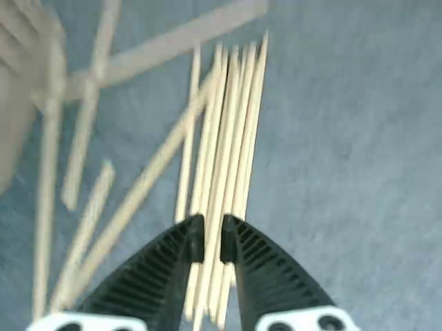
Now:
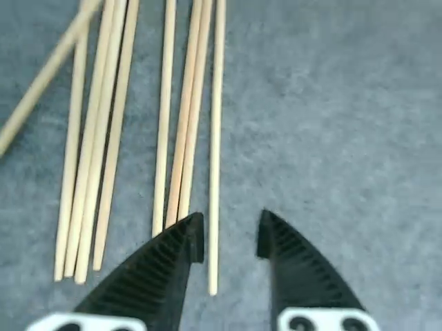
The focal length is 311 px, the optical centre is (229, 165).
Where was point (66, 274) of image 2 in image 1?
hidden
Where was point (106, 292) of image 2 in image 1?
on the gripper
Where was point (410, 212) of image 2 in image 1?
out of view
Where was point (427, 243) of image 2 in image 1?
out of view
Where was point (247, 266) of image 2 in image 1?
hidden
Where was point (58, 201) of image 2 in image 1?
hidden
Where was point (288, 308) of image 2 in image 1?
on the gripper
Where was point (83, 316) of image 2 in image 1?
on the gripper
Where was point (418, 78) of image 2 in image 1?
out of view
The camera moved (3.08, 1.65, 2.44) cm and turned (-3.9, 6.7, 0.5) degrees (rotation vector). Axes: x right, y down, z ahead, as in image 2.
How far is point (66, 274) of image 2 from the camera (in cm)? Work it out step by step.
Same point in image 1: hidden, so can't triangulate
Estimated depth ≈ 17.6 cm
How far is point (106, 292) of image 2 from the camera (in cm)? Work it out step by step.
Same point in image 1: it moves with the camera, so can't triangulate
Estimated depth ≈ 8.4 cm
